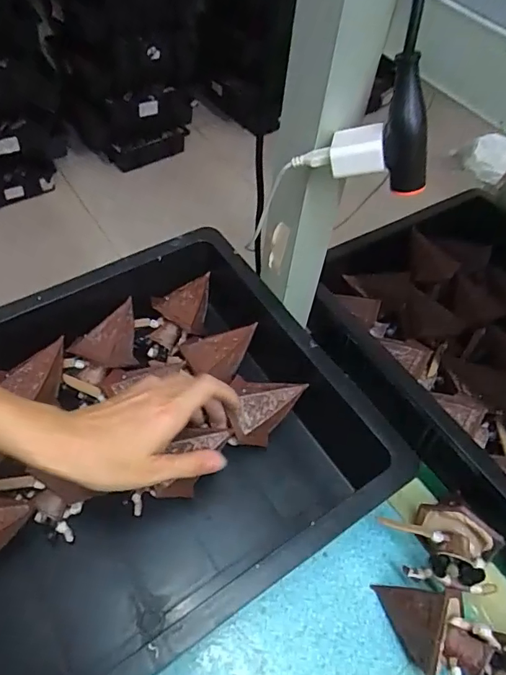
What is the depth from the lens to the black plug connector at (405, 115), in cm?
28.7
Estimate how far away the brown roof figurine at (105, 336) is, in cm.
47.3
